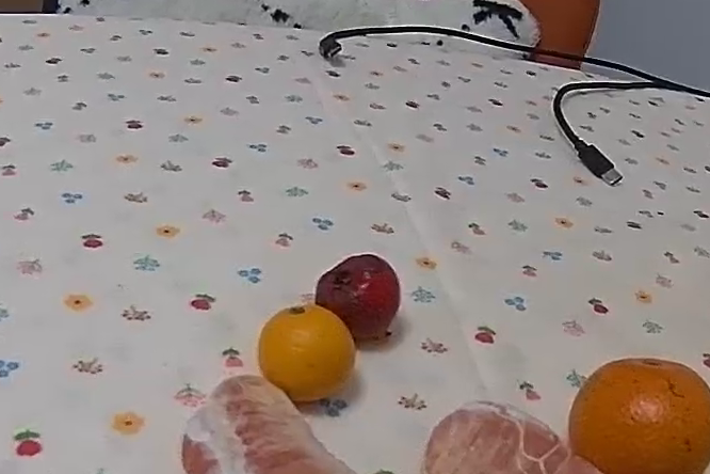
1. Is the small orange fruit at 303,342 too wide to fit between the fingers when they open to 1.5 inches?
(1) Yes (2) No
2
2. Given the location of the small orange fruit at 303,342, what camera-frame translation (left/right, up/down, forward/back) would bring the red fruit at 361,289 to it?
Left 0.7 inches, then down 0.6 inches, then back 0.8 inches
